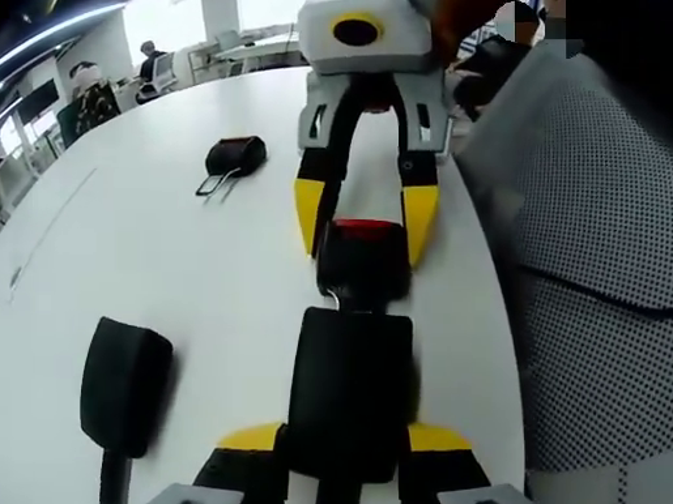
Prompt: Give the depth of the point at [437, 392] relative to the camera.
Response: Approximately 0.122 m.

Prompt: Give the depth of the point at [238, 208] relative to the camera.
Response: Approximately 0.217 m.

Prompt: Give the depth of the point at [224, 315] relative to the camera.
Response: Approximately 0.153 m.

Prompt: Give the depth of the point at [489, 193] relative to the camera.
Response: Approximately 0.223 m.

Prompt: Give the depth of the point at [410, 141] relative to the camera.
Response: Approximately 0.156 m.

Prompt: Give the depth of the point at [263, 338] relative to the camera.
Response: Approximately 0.143 m.

